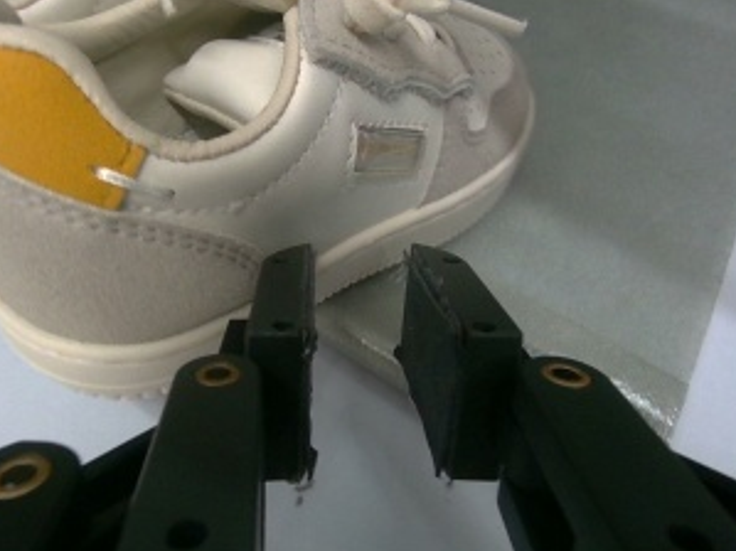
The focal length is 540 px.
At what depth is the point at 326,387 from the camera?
0.436ft

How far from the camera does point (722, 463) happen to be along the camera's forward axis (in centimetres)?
13.1

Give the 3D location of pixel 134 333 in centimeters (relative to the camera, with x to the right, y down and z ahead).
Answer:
(-4.6, 1.2, 10.2)

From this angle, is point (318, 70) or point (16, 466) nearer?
point (16, 466)

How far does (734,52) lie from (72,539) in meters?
0.274

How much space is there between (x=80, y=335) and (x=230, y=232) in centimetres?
4.2

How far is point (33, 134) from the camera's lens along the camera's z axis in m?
0.078

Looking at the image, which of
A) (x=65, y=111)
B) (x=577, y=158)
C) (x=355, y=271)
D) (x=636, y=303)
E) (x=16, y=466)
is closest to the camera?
(x=16, y=466)

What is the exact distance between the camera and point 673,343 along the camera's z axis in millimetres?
151

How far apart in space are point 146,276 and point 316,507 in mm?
63

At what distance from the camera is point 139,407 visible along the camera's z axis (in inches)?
4.74

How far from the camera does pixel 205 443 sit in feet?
0.185

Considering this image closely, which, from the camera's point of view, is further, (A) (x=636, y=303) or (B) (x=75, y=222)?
(A) (x=636, y=303)

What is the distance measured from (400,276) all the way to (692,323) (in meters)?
0.081

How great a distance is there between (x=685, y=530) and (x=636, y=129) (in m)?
0.175

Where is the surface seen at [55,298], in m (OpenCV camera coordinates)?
(-0.058, 0.004, 0.094)

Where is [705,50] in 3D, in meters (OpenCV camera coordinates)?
(0.133, -0.090, 0.227)

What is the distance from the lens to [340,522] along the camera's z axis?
118mm

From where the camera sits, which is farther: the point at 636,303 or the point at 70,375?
the point at 636,303

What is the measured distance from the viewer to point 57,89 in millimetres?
76

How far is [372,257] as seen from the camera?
117 millimetres

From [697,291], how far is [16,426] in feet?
0.601

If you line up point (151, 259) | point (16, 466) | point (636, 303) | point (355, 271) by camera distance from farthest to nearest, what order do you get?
point (636, 303)
point (355, 271)
point (151, 259)
point (16, 466)
